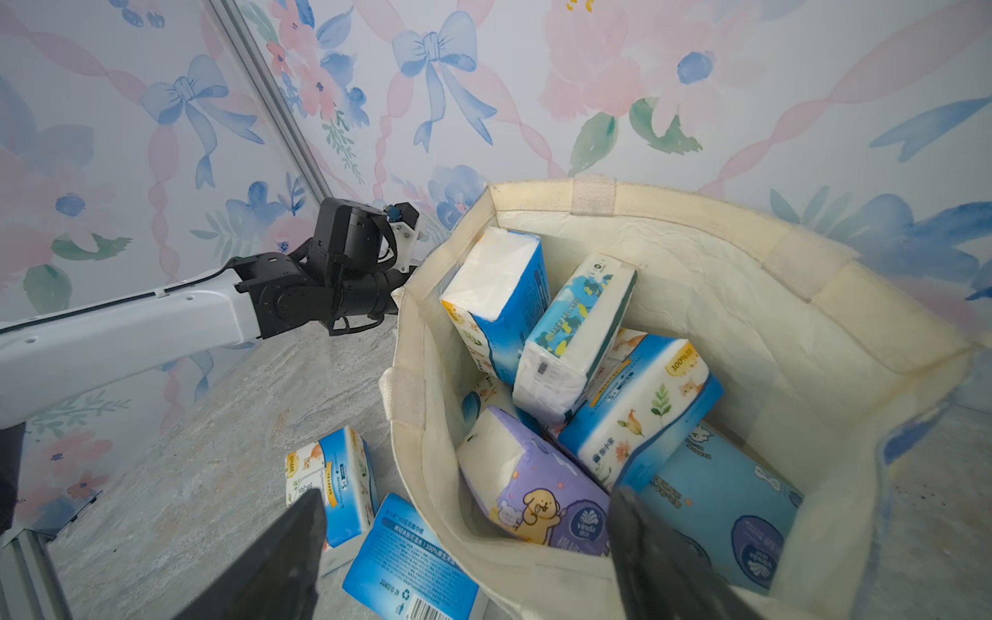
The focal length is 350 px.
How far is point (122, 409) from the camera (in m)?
0.614
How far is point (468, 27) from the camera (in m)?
0.441
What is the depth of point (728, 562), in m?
0.275
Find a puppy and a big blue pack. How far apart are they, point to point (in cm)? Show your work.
Puppy: pixel (539, 517), depth ≈ 22.9 cm
Big blue pack: pixel (718, 499), depth ≈ 29.4 cm
Offset in the image plane ≈ 16.7 cm
Depth offset = 29.4 - 22.9 = 6.5 cm
Total distance = √(offset in the image plane² + depth offset²) = √(16.7² + 6.5²) = 17.9 cm
